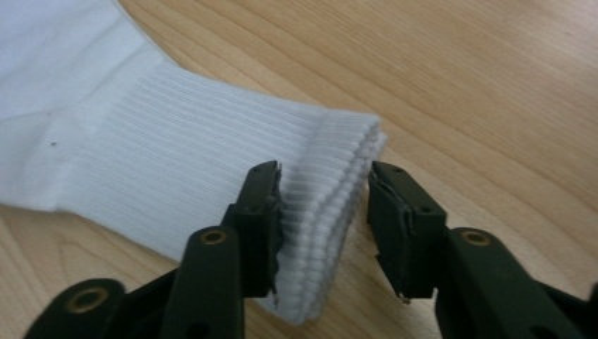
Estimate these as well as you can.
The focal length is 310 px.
distance from camera to the ribbed cuff at x=332, y=191: 0.093 meters.
lens-to-point at x=395, y=300 distance: 0.105 meters.
distance from camera to the point at x=179, y=165: 0.110 meters.
the point at x=516, y=215 observed depth: 0.111 meters.
the point at x=179, y=242 distance to camera: 0.097 meters.
the point at x=471, y=119 range from camera: 0.126 meters.
lens-to-point at x=456, y=184 distance: 0.117 meters.
real distance the point at x=516, y=215 to the ribbed cuff at x=332, y=191: 0.073 meters.
